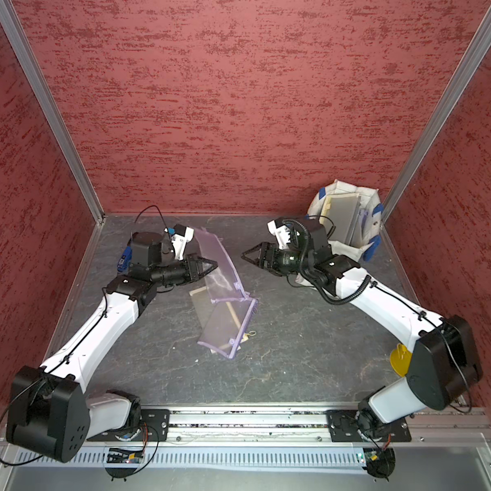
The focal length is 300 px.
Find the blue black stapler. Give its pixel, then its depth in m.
(125, 260), 1.046 m
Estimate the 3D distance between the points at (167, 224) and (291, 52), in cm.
72.8
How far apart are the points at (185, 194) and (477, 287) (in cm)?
97.8
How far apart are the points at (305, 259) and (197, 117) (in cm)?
58.0
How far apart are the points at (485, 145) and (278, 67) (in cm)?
58.3
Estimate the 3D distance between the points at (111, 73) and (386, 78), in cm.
78.2
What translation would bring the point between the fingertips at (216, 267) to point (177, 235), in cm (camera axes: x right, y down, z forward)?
-9.3, -8.0, -4.9
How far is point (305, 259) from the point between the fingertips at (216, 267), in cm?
23.2
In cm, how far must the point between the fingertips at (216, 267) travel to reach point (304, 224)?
25.9
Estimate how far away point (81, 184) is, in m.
1.108
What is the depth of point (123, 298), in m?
0.561
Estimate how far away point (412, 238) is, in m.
1.084
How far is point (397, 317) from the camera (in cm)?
49.1
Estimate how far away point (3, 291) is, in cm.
74.0
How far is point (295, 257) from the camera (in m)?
0.718
